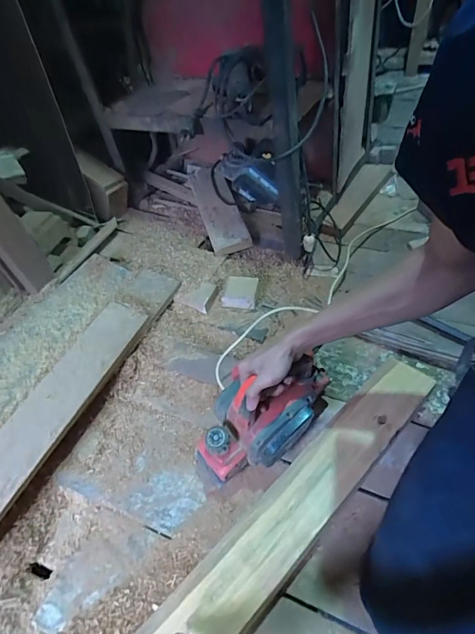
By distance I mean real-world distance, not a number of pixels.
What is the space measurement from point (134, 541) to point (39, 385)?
0.340 meters

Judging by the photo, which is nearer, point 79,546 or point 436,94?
point 436,94

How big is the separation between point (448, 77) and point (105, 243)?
95.4cm

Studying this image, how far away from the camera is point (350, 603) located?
55.3 centimetres

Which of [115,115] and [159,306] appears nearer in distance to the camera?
[159,306]

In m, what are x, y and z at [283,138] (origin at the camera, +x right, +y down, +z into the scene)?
(0.100, -0.391, 0.826)

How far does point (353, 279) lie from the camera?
100.4 cm

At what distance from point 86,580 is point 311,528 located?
14.22 inches

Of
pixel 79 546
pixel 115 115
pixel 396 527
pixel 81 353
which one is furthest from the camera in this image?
pixel 115 115

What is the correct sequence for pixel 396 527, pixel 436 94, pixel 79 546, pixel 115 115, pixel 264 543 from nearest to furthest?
pixel 436 94 → pixel 396 527 → pixel 264 543 → pixel 79 546 → pixel 115 115

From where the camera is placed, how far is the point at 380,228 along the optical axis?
1.104 metres

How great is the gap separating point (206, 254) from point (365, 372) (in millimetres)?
495

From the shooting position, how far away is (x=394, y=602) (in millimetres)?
481

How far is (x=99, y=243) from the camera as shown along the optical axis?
1.069m

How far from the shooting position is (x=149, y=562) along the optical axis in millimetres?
601

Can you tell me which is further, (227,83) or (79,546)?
(227,83)

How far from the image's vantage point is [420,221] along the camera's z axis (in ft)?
3.681

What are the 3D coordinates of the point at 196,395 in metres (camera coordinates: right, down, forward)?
(-0.085, 0.163, 0.785)

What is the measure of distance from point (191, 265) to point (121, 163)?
19.99 inches

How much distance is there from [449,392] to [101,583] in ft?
2.302

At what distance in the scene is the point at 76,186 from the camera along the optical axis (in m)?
1.076

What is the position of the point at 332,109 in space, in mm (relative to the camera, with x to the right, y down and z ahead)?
(237, -518, 945)

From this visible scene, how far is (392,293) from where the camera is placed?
50.0cm
